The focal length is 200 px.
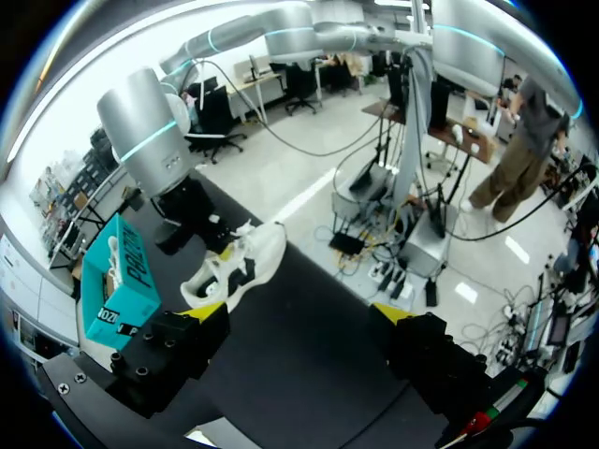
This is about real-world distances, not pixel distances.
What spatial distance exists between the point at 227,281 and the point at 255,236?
122mm

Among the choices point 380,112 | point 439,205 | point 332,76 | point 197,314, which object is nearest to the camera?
point 197,314

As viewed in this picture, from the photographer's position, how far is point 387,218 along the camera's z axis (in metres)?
1.152

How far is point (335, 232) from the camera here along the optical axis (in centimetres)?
126.4

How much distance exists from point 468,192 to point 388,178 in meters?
1.101

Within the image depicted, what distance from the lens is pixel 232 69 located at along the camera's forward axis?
2364 mm

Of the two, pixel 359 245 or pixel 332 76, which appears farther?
pixel 332 76

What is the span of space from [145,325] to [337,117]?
3.179m

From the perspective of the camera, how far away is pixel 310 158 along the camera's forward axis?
2.045 m

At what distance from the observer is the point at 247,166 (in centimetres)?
215.1

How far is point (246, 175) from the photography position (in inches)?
80.50

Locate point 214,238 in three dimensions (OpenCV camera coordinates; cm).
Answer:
(-14.4, 1.6, 31.3)

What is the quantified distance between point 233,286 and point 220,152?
2.644m

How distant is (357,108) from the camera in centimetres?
280.7

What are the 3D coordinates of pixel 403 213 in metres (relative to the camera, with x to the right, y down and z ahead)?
(0.594, -0.091, 1.021)

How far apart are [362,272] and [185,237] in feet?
3.255

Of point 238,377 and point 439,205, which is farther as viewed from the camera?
point 439,205

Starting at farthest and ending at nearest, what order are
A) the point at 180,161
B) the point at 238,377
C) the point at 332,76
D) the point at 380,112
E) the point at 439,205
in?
the point at 332,76 > the point at 380,112 > the point at 439,205 > the point at 238,377 > the point at 180,161

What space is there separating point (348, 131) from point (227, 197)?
87.59 inches

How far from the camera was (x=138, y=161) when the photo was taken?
0.576 feet

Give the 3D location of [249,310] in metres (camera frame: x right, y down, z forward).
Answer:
(-0.116, 0.184, 0.416)

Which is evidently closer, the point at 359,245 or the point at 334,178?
the point at 359,245

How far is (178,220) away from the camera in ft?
0.843
